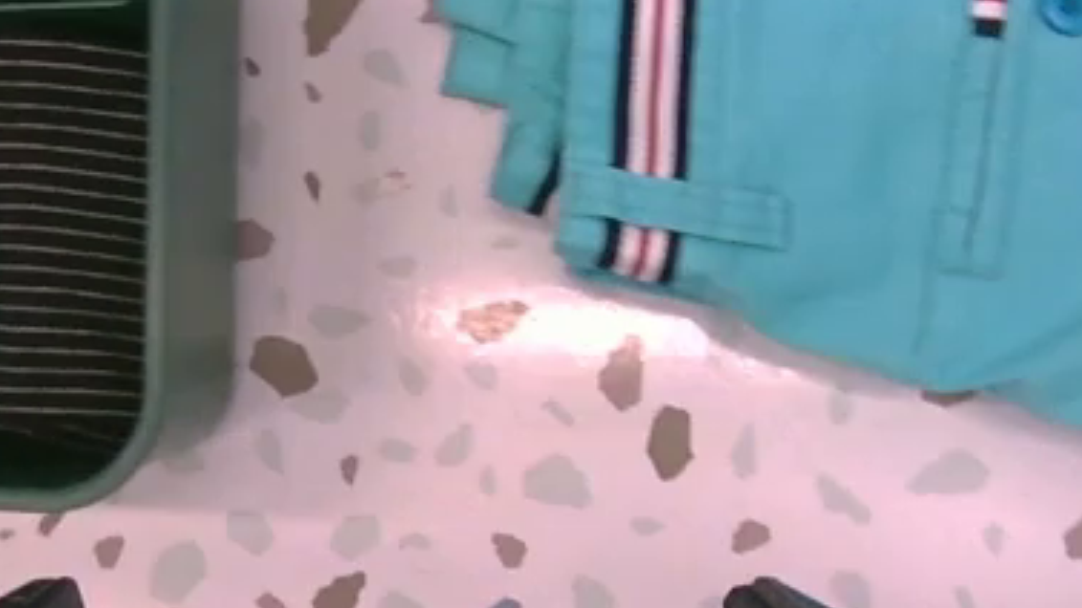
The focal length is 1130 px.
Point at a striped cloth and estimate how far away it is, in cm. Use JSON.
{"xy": [58, 130], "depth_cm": 27.3}
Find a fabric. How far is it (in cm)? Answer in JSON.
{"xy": [842, 130], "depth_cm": 27.3}
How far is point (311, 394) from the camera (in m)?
0.33
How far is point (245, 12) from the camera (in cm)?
32.5
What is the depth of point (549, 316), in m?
0.32
